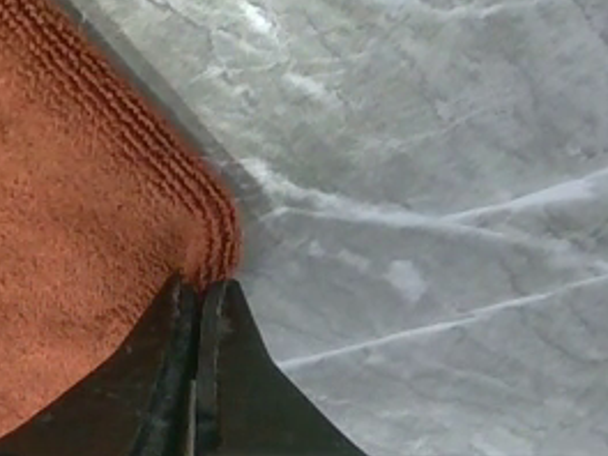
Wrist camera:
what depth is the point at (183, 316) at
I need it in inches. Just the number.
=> 4.8
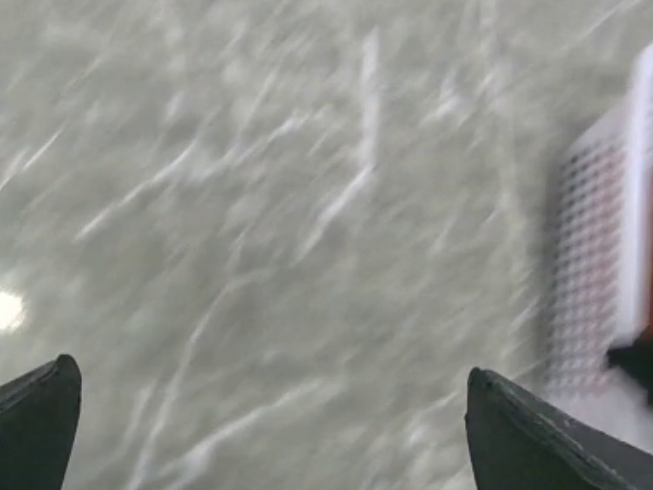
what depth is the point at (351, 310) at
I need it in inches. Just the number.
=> 16.0
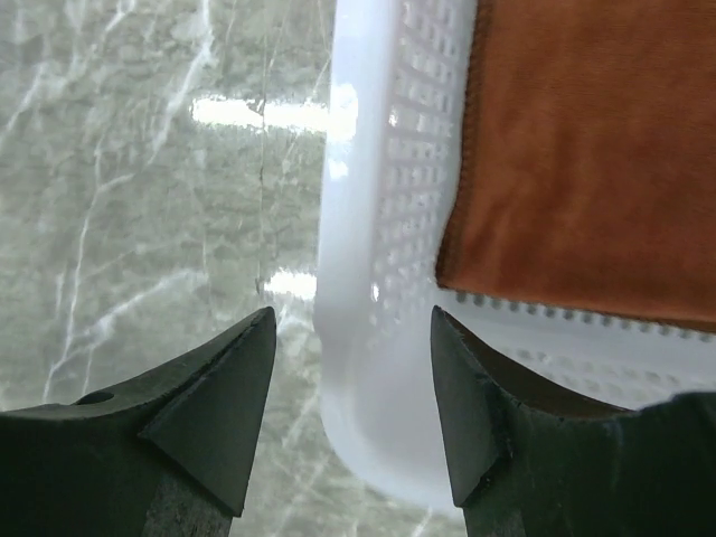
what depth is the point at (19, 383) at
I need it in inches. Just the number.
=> 13.2
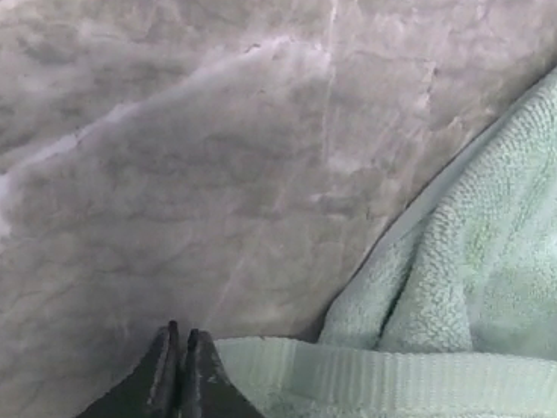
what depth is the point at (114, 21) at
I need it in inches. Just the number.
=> 5.0
